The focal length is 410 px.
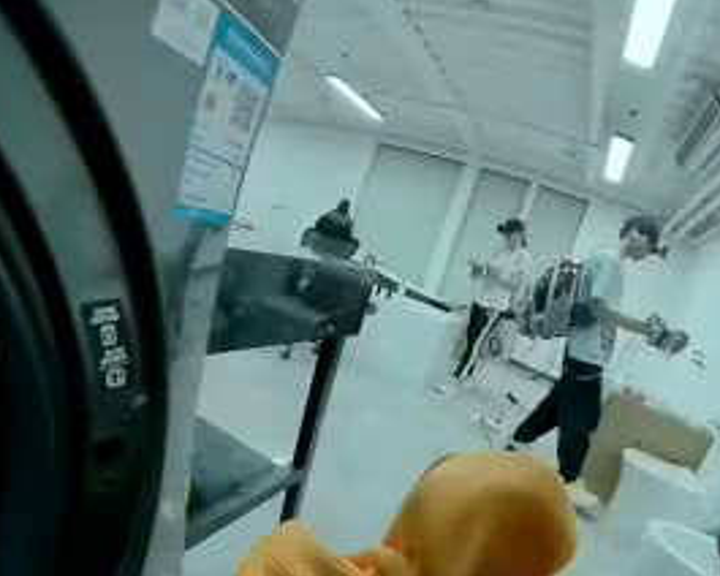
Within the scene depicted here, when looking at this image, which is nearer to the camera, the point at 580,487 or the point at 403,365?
the point at 580,487

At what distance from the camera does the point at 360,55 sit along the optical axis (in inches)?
173.36

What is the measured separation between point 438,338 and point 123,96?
3.117 m

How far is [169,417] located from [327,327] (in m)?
0.548

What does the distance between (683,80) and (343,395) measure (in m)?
3.276

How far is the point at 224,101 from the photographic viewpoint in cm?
23.4

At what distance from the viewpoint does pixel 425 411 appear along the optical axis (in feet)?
8.723

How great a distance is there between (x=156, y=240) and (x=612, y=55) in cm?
320.4

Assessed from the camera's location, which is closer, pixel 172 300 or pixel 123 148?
pixel 123 148

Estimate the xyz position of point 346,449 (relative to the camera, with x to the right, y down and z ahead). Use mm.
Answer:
(-82, 762, 1867)

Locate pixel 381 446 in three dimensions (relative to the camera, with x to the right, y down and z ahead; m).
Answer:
(0.096, 0.802, 1.986)

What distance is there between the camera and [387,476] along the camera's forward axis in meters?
1.689

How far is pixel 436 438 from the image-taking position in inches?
89.08

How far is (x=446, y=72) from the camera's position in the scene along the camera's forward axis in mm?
4109

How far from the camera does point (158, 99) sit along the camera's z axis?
19.1 centimetres

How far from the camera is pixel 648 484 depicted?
57.42 inches

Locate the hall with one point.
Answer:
[582,319]

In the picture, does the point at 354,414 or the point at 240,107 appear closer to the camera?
the point at 240,107
